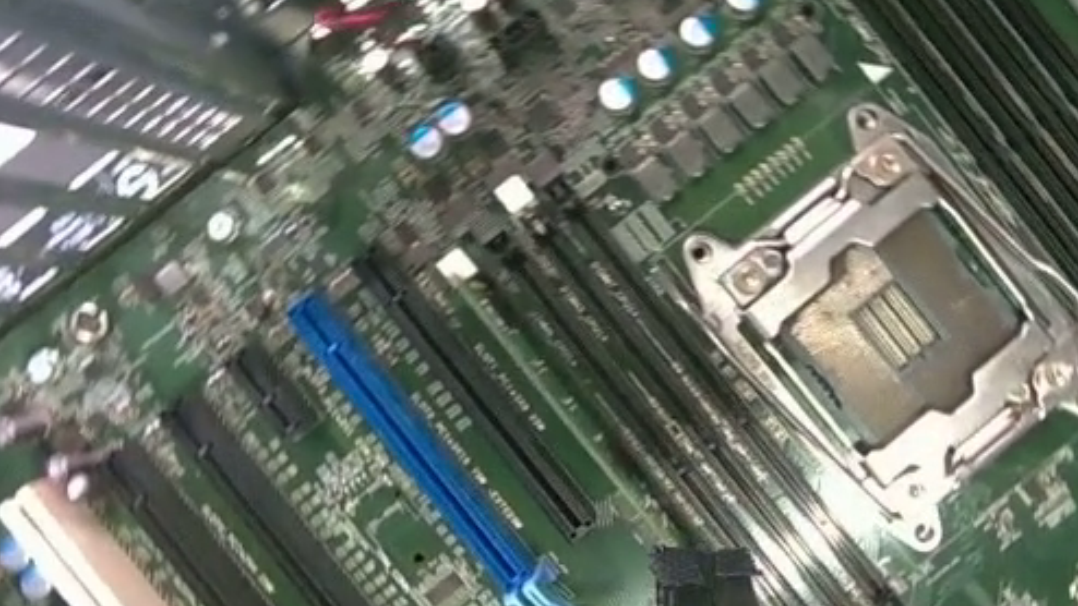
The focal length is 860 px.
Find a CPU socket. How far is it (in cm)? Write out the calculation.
Pixel: (913, 332)
Edges: (798, 201), (1005, 444)
Apparent size = sqrt((1005 - 798)^2 + (444 - 201)^2) = 319 px
True size ≈ 8.2 cm
Depth = focal length * true size / apparent size = 860 * 8.2 / 319 = 22.1 cm
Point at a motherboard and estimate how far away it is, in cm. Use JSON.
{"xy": [738, 212], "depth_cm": 22.5}
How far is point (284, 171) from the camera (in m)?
0.223
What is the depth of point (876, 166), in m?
0.220
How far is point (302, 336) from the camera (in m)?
0.213
